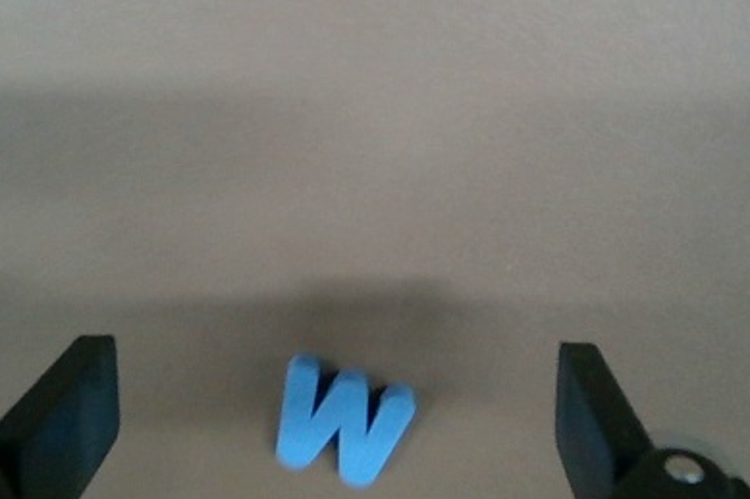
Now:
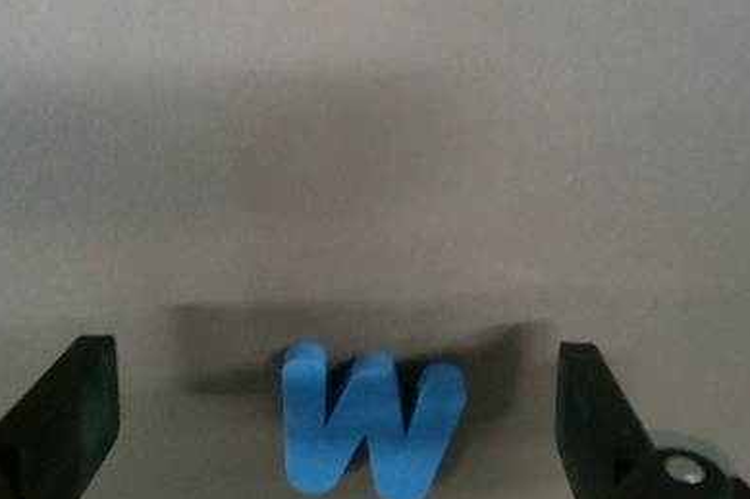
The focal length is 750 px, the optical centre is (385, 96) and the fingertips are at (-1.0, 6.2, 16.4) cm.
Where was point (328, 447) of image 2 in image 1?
[311, 434]
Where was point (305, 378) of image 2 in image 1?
[302, 382]
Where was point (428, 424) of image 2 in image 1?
[385, 427]
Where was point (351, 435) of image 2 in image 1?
[329, 426]
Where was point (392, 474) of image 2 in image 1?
[353, 460]
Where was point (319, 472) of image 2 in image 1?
[301, 452]
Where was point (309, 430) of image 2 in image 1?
[299, 419]
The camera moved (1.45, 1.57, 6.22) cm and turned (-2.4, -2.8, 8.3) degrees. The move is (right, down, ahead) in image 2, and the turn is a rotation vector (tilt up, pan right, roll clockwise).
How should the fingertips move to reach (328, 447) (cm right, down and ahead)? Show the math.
Same point in image 1: (311, 434)
Lens distortion: small
Corrected for the turn = (311, 434) rotated by (2.4, 2.8, -8.3) degrees = (395, 401)
Disparity in x = 395 - 328 = 67 px
Pixels from centre = 395 - 385 = 10 px
Depth = (focal length · move right - pixels from centre · move ahead) / disparity = (750 · 1.45 - 10 · 6.22) / 67 = (1087.5 - 62.2) / 67 = 1025.3 / 67 = 15.3 cm
Right of the camera = (x - centre x) · depth / focal length = (328 - 385) · 15.3 / 750 = -1.2 cm
Down from the camera = (y - centre y) · depth / focal length = (447 - 96) · 15.3 / 750 = 7.2 cm
Offset = (right, down, depth) - fingertips = (-1.2, 7.2, 15.3) - (-1.0, 6.2, 16.4) = (-0.2, 1.0, -1.1) cm
Between the fingers? yes
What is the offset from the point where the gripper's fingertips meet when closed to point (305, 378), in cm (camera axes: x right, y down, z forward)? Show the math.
Same point in image 1: (302, 382)
Lens distortion: small
Corrected for the turn = (302, 382) rotated by (2.4, 2.8, -8.3) degrees = (379, 352)
Disparity in x = 379 - 305 = 74 px
Pixels from centre = 379 - 385 = -6 px
Depth = (focal length · move right - pixels from centre · move ahead) / disparity = (750 · 1.45 - (-6) · 6.22) / 74 = (1087.5 - (-37.32)) / 74 = 1124.82 / 74 = 15.2 cm
Right of the camera = (x - centre x) · depth / focal length = (305 - 385) · 15.2 / 750 = -1.6 cm
Down from the camera = (y - centre y) · depth / focal length = (378 - 96) · 15.2 / 750 = 5.7 cm
Offset = (right, down, depth) - fingertips = (-1.6, 5.7, 15.2) - (-1.0, 6.2, 16.4) = (-0.6, -0.5, -1.2) cm
Between the fingers? yes
